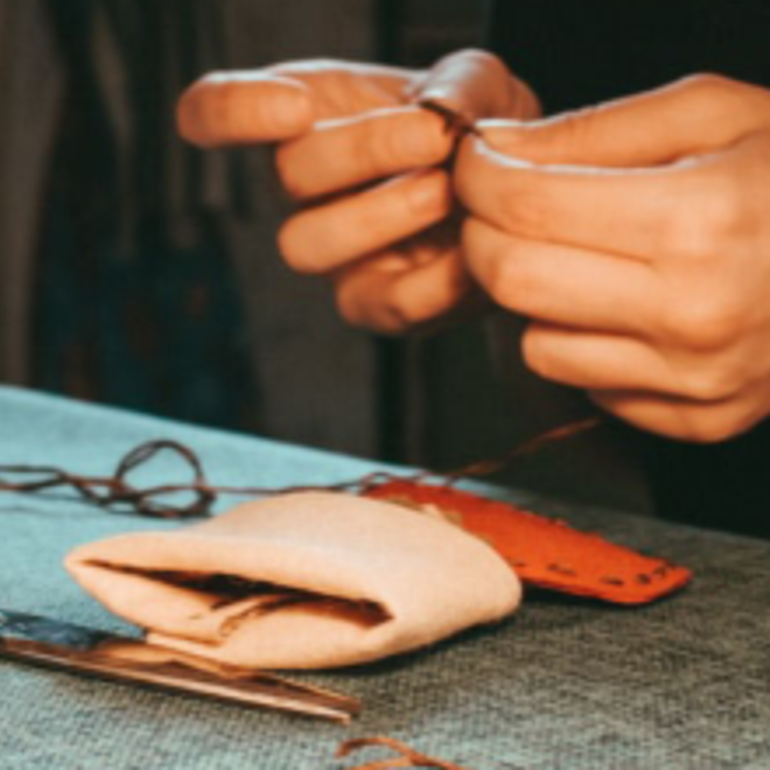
Kindly provide the distance between the metal scissor blade at (x=82, y=656) and the leather stocking piece at (x=299, y=582). [mm]

50 millimeters

So how far away from us is the metal scissor blade at (x=82, y=656) in this picture in mm?

508 millimeters

